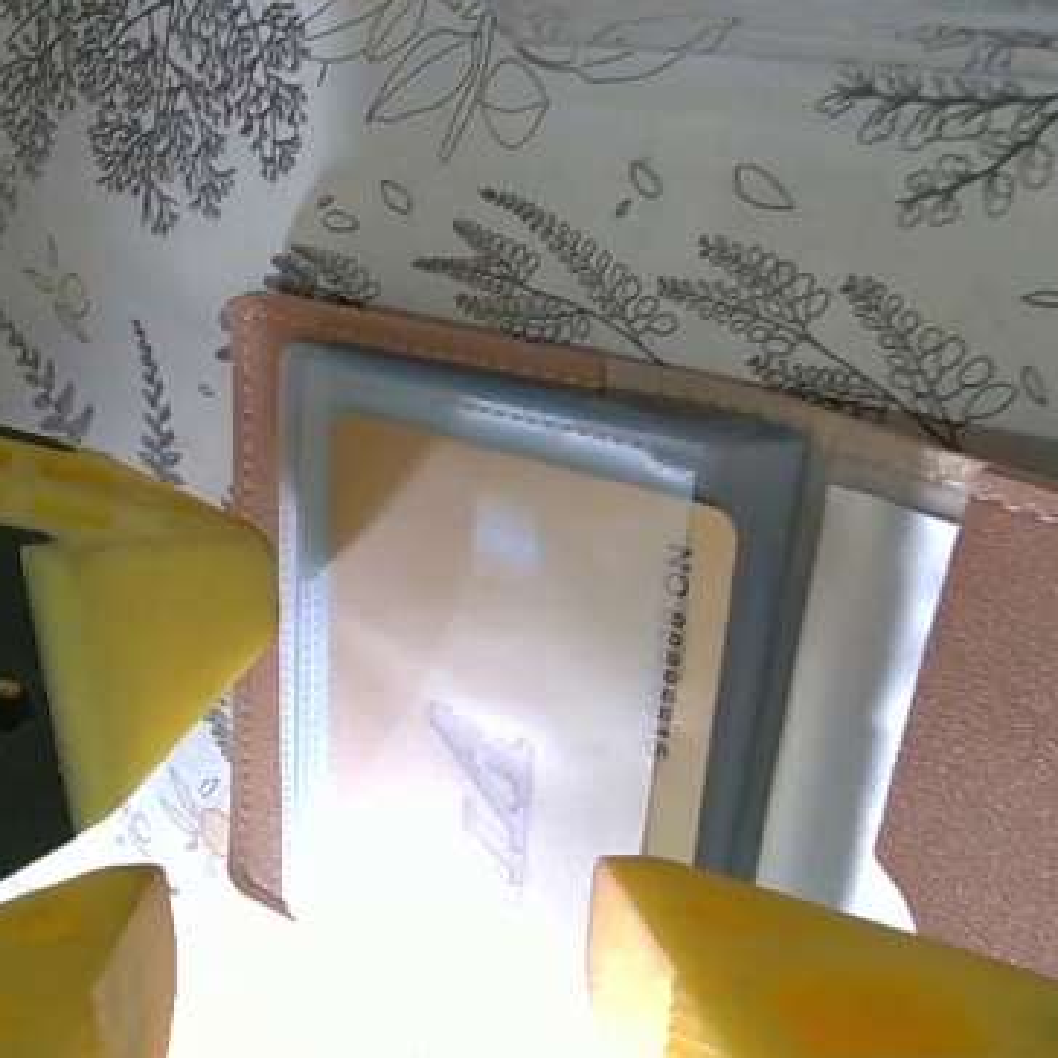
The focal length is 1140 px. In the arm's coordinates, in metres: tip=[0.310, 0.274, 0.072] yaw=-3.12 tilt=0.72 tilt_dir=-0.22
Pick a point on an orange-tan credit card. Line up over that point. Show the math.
Orange-tan credit card: pixel (507, 658)
Spot straight below the gripper: (638, 714)
Error right in the image ≈ -0.017 m
Error up in the image ≈ 0.002 m
Image right, in the arm's axes = (cos(yaw), sin(yaw)) = (cos(-3.12), sin(-3.12)) = (-1.000, -0.022)
Image up, in the arm's axes = (-sin(yaw), cos(yaw)) = (0.022, -1.000)
Move = error right × image right + error up × image up = -0.017 × (-1.000, -0.022) + 0.002 × (0.022, -1.000) = (0.017, -0.002) m
Target = tip + move = (0.310, 0.274) + (0.017, -0.002) = (0.327, 0.272) m
Length of the move = √(0.017² + (-0.002)²) = 0.017 m
Lined up before the move (within 0.02 m)? 0.017 < 0.02, so yes
